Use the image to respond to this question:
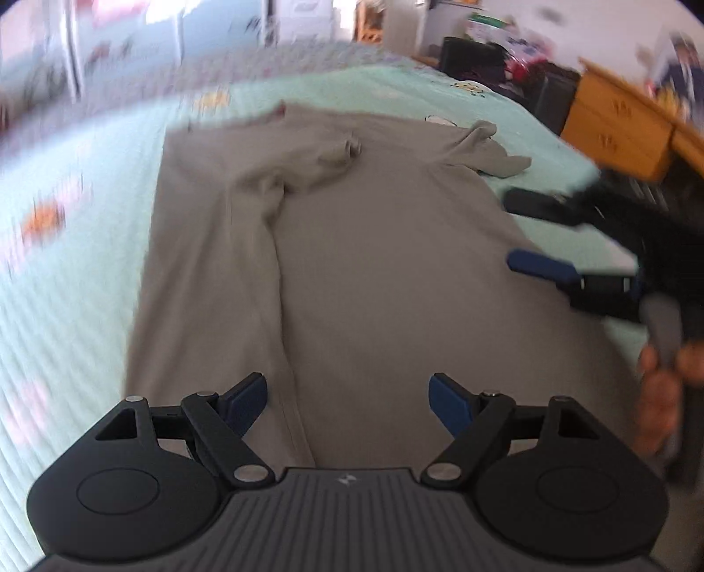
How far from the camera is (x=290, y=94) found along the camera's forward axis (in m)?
0.474

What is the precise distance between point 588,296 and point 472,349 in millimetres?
98

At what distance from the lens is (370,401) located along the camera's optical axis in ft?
0.538

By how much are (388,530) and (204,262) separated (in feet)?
0.680

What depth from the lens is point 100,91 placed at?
0.650 metres

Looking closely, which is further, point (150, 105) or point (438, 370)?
point (150, 105)

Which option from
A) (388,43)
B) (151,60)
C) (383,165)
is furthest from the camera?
(388,43)

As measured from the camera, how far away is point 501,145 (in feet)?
1.323

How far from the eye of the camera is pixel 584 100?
0.815 meters

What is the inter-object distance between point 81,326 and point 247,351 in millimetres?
131

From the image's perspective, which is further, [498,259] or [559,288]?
[498,259]

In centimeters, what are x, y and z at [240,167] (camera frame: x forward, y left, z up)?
(29.1, 10.3, 12.8)

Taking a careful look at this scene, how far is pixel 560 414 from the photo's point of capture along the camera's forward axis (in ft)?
0.240

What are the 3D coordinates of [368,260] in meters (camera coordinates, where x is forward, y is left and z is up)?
(0.228, -0.016, 0.027)

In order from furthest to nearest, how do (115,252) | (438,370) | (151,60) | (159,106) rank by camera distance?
(151,60) → (159,106) → (115,252) → (438,370)

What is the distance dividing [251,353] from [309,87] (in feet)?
1.738

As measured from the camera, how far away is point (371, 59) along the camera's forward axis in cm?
76.0

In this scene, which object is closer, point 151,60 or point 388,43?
point 151,60

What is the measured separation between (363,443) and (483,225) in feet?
0.684

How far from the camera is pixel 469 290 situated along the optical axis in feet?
0.711

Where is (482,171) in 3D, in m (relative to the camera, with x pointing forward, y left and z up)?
(0.340, -0.159, 0.148)

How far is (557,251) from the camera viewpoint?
261mm

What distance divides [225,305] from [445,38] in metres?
1.697
